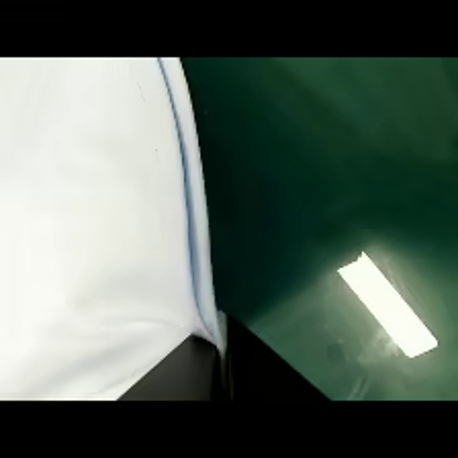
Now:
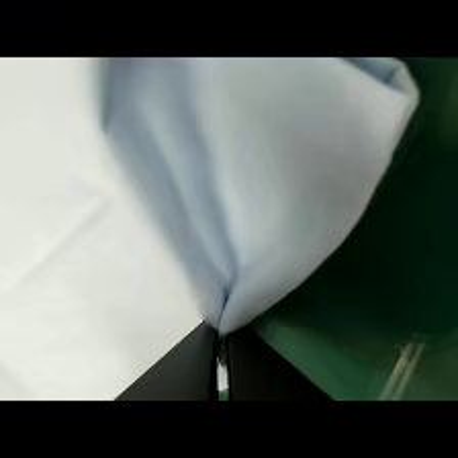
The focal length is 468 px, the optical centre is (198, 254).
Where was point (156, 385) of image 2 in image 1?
on the gripper
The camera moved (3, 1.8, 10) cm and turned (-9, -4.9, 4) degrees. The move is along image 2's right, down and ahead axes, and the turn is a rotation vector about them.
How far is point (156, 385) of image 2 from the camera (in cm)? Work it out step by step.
Match in image 1: it moves with the camera, so can't triangulate
Depth ~ 11.2 cm
